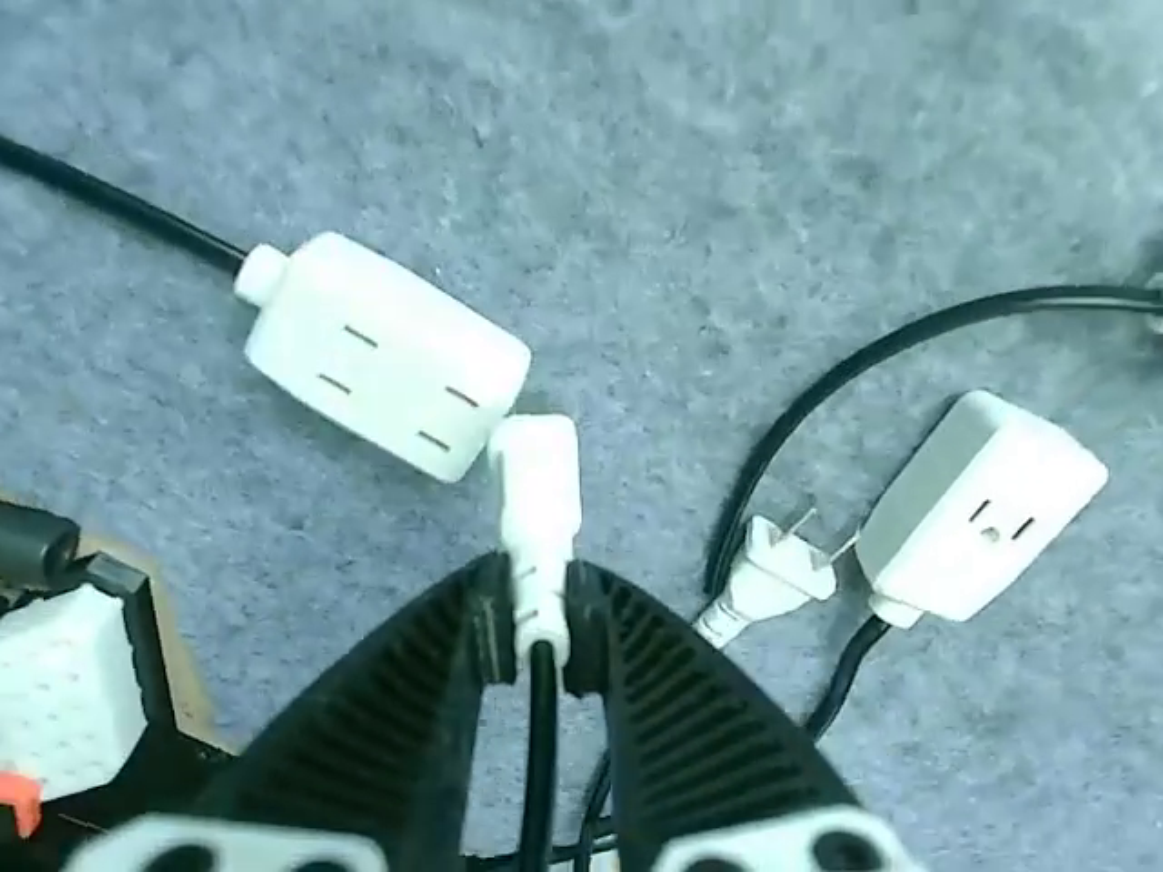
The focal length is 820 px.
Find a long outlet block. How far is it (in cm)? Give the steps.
Location: (386, 380)
Opposite edges: (326, 416), (415, 274)
Apparent size = sqrt((415 - 326)^2 + (416 - 274)^2) = 168 px
Actual size ≈ 3.3 cm
Distance = focal length * actual size / apparent size = 820 * 3.3 / 168 = 16.1 cm
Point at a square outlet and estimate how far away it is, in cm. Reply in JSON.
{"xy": [982, 507], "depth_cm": 17.0}
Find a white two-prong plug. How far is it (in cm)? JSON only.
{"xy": [536, 500], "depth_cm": 13.5}
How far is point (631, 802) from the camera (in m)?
0.085
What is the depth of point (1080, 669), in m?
0.225
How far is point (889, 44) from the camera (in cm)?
14.7
